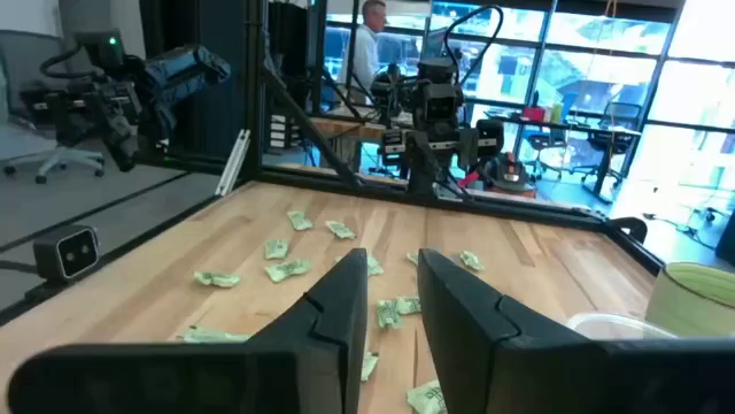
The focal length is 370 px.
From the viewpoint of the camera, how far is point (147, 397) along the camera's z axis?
36 millimetres

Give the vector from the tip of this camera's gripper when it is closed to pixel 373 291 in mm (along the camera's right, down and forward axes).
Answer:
(-1, 84, 335)

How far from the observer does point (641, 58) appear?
413.4 centimetres

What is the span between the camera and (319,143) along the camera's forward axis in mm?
774

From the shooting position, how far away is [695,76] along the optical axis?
13.218 feet

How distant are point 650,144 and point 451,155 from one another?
474.6 cm

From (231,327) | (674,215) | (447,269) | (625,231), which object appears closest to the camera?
(447,269)

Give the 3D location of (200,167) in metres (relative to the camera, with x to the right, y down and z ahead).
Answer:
(-0.366, -0.083, 0.828)

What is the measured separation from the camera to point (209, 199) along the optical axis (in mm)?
669

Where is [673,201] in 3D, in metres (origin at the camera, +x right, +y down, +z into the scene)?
(3.257, -0.030, 3.918)

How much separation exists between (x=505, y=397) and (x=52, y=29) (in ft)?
15.108

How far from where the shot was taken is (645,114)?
420.6 centimetres

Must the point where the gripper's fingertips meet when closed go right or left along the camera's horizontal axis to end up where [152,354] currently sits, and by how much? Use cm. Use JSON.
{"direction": "left", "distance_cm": 3.1}

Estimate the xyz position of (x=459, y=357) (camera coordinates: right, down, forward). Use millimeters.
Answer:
(20, 33, 80)

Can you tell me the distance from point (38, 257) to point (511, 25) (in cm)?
497.7

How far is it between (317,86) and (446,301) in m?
2.839

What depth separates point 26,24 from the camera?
3.138m

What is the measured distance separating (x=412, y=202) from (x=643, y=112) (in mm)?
4735

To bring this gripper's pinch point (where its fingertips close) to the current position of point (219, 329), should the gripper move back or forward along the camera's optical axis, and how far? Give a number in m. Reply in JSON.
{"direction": "forward", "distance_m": 0.243}

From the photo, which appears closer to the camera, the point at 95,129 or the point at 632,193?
the point at 95,129

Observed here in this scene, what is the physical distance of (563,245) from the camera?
2.118 ft

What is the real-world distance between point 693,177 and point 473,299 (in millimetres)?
5301

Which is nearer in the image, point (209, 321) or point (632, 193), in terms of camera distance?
point (209, 321)

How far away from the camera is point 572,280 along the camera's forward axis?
0.527m

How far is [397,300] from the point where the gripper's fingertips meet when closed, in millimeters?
331

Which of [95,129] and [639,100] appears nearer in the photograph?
[95,129]

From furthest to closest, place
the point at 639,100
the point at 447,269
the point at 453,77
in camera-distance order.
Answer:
the point at 639,100
the point at 453,77
the point at 447,269
